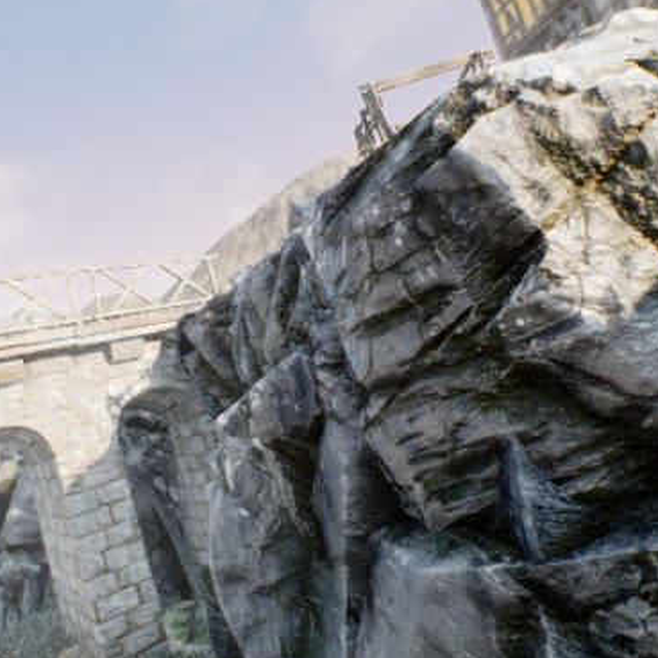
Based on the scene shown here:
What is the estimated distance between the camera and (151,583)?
1024cm

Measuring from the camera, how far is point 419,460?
6.15m

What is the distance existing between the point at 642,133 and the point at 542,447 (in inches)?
114

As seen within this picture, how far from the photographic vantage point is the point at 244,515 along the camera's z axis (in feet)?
27.1

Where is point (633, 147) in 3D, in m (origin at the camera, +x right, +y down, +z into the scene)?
(2.59, -1.55, 5.18)

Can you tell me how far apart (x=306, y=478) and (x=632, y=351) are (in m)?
4.46

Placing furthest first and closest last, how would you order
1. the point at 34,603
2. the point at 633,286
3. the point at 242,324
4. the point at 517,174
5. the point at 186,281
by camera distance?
the point at 34,603 > the point at 186,281 > the point at 242,324 > the point at 517,174 > the point at 633,286

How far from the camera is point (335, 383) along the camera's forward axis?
23.7ft

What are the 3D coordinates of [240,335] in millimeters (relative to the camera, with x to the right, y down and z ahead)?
(-1555, 116, 9776)

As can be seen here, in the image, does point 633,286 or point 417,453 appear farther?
point 417,453

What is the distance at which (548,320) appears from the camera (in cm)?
529

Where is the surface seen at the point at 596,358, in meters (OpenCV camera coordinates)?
(2.28, 0.26, 5.14)

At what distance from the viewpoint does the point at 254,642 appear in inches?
320

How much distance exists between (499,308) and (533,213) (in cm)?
91

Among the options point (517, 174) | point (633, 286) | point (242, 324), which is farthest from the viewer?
point (242, 324)

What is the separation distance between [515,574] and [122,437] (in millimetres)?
11089

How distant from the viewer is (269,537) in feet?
26.3

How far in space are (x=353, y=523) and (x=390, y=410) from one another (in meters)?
1.54

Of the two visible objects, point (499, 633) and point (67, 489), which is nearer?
point (499, 633)

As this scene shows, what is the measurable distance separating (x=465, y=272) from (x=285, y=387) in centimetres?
320

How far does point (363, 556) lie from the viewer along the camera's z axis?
6833mm

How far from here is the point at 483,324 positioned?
5791 mm
